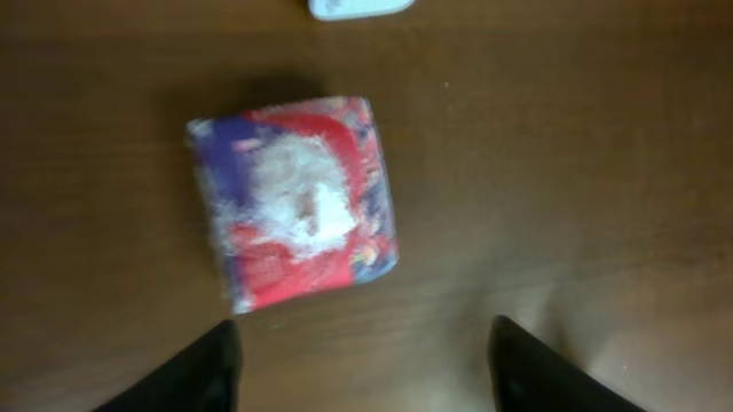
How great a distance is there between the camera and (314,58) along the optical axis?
307mm

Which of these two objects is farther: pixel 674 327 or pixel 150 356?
pixel 674 327

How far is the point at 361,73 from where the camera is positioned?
31.8 centimetres

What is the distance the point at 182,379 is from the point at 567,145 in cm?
40.1

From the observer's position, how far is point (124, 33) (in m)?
0.271

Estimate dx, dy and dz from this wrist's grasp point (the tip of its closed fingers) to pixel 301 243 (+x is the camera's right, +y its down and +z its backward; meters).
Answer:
(-0.044, -0.010, -0.154)

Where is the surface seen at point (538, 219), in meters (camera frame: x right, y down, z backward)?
(0.171, 0.012, -0.374)

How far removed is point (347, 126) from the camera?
0.260 meters

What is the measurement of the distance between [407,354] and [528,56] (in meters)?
0.308

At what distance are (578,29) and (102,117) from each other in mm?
436

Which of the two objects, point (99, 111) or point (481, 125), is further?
point (481, 125)

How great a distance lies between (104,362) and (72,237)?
0.321 ft

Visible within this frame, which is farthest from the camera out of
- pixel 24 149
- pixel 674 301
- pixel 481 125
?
pixel 674 301

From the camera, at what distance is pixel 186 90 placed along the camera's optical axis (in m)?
0.284

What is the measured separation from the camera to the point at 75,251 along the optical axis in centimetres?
27.1

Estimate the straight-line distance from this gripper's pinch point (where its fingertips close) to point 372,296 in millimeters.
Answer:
243

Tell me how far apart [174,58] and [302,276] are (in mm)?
192

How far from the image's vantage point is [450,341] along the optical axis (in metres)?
0.356

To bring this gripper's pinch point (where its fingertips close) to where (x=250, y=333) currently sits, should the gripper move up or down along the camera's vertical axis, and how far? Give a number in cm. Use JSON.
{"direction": "down", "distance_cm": 7.1}

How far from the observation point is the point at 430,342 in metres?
0.351

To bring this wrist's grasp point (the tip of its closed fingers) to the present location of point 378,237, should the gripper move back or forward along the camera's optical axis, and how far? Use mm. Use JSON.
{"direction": "forward", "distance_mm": 173}

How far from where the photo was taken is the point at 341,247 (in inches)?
10.18

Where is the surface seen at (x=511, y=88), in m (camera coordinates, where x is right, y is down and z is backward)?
(0.137, -0.114, -0.356)

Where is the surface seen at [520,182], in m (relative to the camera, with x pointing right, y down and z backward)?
(0.149, -0.024, -0.366)

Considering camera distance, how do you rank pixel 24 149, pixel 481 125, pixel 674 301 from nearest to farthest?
pixel 24 149 < pixel 481 125 < pixel 674 301

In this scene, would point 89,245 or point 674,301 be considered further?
point 674,301

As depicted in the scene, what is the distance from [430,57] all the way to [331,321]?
0.250 meters
